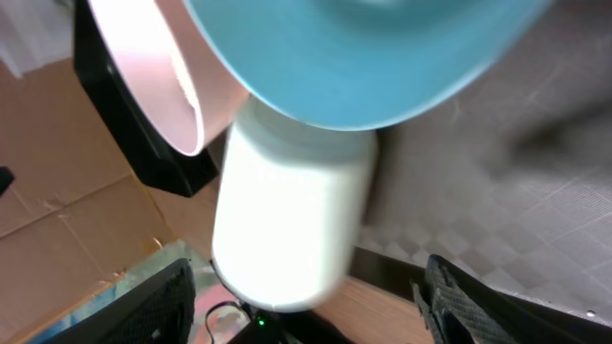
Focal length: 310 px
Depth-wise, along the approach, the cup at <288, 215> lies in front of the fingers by 0.038 m.
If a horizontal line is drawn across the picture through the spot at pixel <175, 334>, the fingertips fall above it.
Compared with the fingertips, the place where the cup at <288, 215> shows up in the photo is higher.
